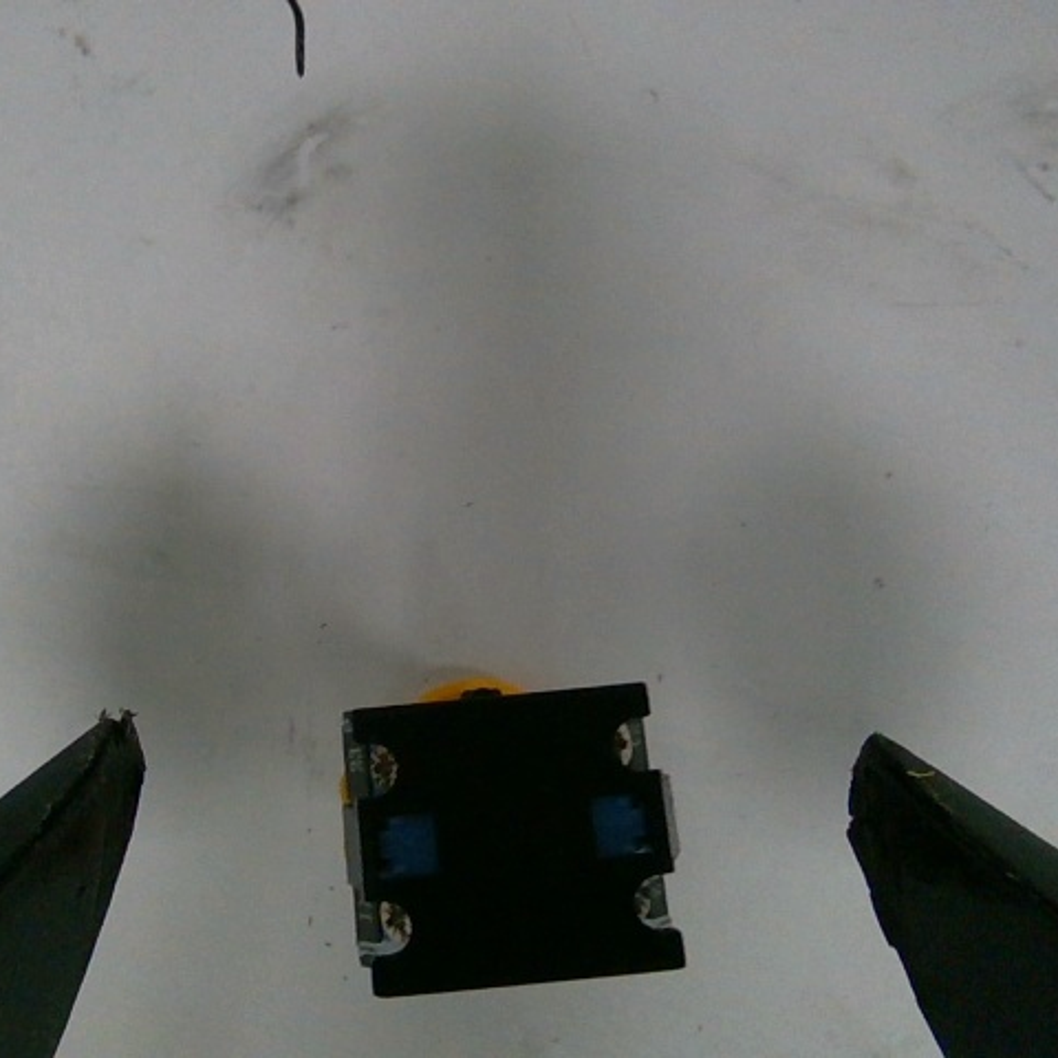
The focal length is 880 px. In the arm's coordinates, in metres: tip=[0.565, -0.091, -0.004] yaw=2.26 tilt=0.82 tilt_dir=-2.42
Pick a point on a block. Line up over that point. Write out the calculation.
Block: pixel (512, 838)
Going straight down, the gripper lands at: (481, 726)
Gap right in the picture ≈ 0.003 m
Gap up in the picture ≈ -0.013 m
Picture right, in the arm's axes = (cos(yaw), sin(yaw)) = (cos(2.26), sin(2.26)) = (-0.636, 0.772)
Picture up, in the arm's axes = (-sin(yaw), cos(yaw)) = (-0.772, -0.636)
Move = gap right × picture right + gap up × picture up = 0.003 × (-0.636, 0.772) + (-0.013) × (-0.772, -0.636) = (0.008, 0.011) m
Target = tip + move = (0.565, -0.091) + (0.008, 0.011) = (0.573, -0.080) m
Length of the move = √(0.008² + 0.011²) = 0.014 m
Lined up before moving (within 0.02 m)? 0.014 < 0.02, so yes
